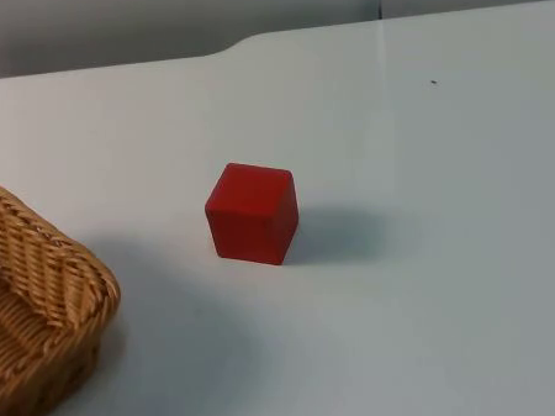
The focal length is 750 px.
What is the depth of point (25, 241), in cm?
49.5
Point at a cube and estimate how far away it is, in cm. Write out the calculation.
Pixel: (253, 212)
Opposite edges: (245, 260), (258, 165)
Size in the image = sqrt((258 - 245)**2 + (260 - 165)**2) = 96 px
Real size ~ 6.7 cm
Distance from the camera = focal length * real size / size in the image = 750 * 6.7 / 96 = 52.3 cm
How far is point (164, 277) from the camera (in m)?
0.536
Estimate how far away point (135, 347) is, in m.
0.496
